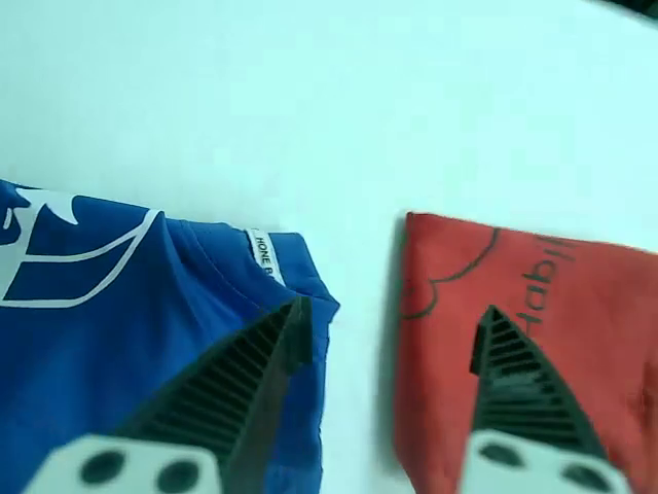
Does the surface at 374,27 or the surface at 130,18 sit farther from the camera? Reply in plain English. -> The surface at 374,27.
Q: distance between the surface at 137,178 and the small white neck tag near 265,255? Reply in plain English. -> Straight line: 3.0 in.
distance camera the small white neck tag near 265,255
Reply in plain English. -> Close to 8.7 in.
Which lies at a shorter distance from the camera: the surface at 232,248 or the surface at 455,155? Reply in plain English. -> It looks like the surface at 232,248 is nearer.
depth of the surface at 307,223
Reply in plain English. -> It's about 9.7 in away.
I want to know how far the surface at 137,178 is from the camera. Reply in plain English. -> That's 9.1 in.
What depth would a depth sensor at the camera report for the surface at 436,377? Reply in plain English. -> That's 8.5 in.
Could you tell me how far apart the surface at 232,248 and the surface at 455,155 really are? Reply in plain English. -> I'd say 5.8 in.
